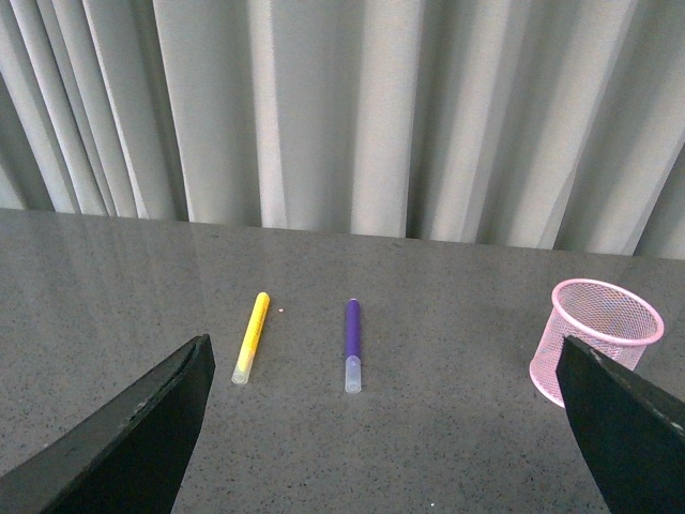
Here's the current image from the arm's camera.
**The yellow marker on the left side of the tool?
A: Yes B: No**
A

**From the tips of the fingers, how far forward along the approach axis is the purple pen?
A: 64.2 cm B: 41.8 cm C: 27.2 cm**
C

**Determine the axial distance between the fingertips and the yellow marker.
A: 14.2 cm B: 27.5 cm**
B

